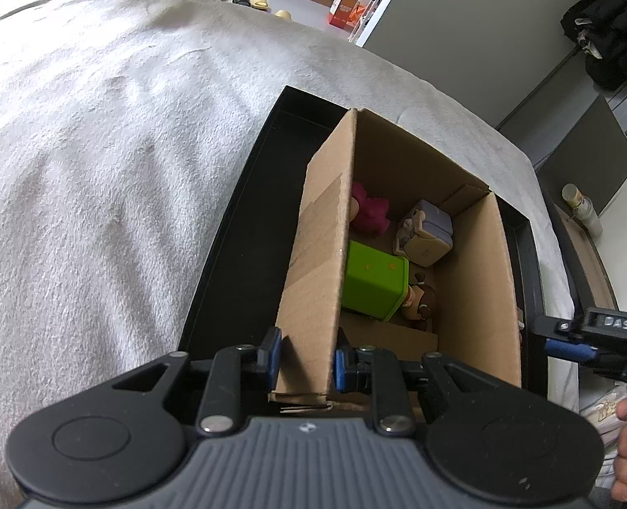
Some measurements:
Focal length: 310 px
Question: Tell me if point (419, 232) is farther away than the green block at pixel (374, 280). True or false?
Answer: True.

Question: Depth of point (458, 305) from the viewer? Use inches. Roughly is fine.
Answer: Roughly 9 inches.

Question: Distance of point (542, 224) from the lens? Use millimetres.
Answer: Roughly 465 millimetres.

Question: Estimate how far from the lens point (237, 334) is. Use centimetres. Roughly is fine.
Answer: Roughly 19 centimetres.

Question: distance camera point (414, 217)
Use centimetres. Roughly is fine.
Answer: Roughly 25 centimetres.

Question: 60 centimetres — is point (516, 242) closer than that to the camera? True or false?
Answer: True.

